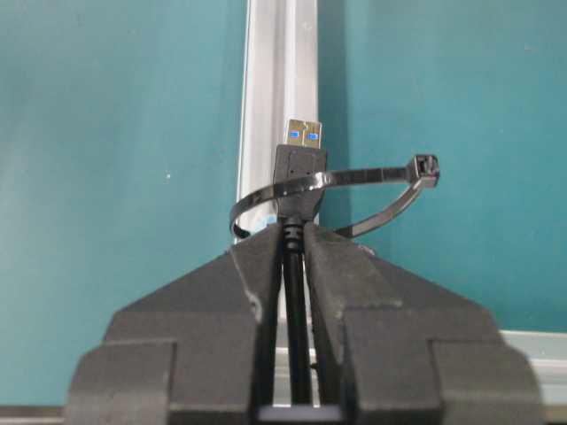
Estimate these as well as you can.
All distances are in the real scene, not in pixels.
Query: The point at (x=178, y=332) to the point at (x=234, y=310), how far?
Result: 0.009 m
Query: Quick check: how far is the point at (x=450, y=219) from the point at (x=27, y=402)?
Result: 0.182 m
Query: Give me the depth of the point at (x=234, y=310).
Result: 0.080 m
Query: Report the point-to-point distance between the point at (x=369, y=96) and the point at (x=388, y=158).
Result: 0.034 m
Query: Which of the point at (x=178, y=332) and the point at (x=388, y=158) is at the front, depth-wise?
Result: the point at (x=178, y=332)
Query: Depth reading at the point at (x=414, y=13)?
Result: 0.301 m
